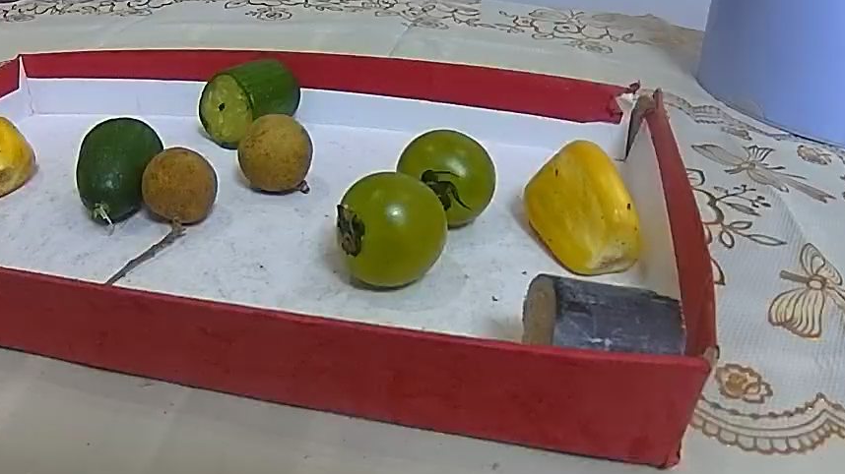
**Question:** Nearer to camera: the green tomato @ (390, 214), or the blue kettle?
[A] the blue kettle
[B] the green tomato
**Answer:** [B] the green tomato

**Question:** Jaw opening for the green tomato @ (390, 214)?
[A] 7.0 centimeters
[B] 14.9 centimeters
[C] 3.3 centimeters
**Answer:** [C] 3.3 centimeters

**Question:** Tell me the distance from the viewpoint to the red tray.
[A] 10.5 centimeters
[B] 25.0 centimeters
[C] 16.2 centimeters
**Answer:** [C] 16.2 centimeters

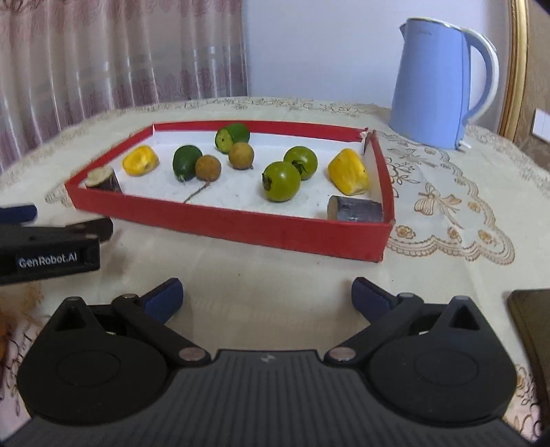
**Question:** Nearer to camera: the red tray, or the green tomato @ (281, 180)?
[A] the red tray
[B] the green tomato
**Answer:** [A] the red tray

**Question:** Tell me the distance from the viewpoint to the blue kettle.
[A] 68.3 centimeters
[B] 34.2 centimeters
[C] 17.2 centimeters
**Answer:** [B] 34.2 centimeters

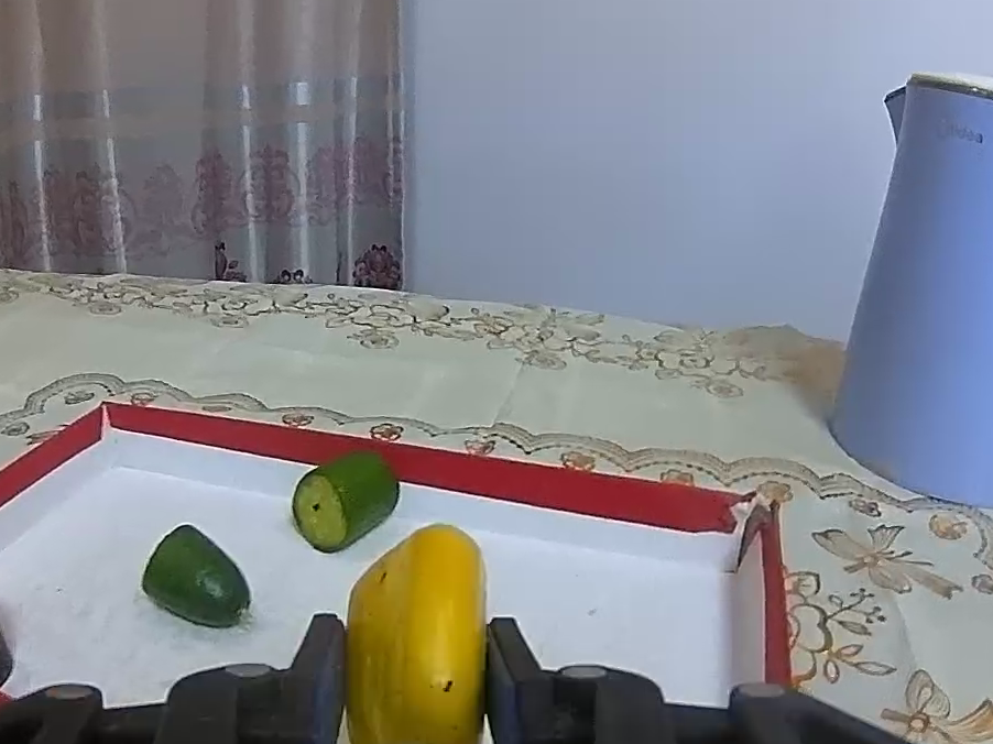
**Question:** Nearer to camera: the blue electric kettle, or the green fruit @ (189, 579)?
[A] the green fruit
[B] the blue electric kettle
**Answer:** [A] the green fruit

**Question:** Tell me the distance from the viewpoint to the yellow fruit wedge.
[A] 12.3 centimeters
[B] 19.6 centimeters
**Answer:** [A] 12.3 centimeters

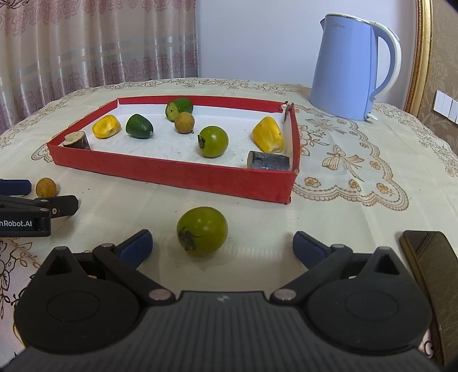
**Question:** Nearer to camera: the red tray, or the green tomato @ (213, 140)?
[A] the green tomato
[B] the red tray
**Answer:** [B] the red tray

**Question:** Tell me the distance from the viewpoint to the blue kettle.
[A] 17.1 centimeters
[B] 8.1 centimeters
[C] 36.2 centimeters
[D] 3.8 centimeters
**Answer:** [C] 36.2 centimeters

